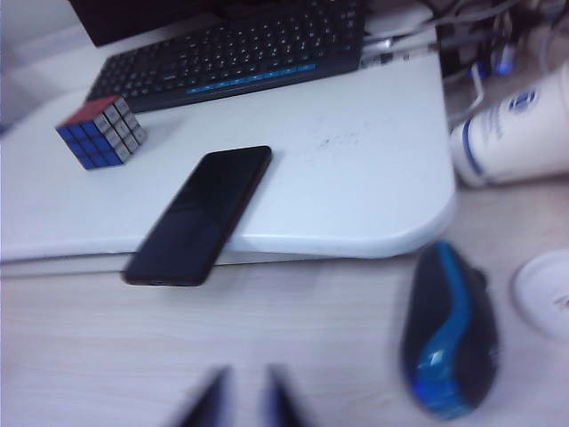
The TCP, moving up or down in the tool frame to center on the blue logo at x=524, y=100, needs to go 3 millimeters up.
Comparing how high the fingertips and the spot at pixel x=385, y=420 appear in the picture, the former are higher.
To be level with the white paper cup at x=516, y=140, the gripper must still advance 203 millimeters.
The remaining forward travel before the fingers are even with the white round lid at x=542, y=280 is 132 millimeters.
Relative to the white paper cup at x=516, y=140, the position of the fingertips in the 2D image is lower.
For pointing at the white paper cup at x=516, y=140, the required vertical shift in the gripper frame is down.
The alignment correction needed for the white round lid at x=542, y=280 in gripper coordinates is 161 millimeters to the right and 84 millimeters down.
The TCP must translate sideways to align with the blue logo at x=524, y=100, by 164 millimeters to the right.
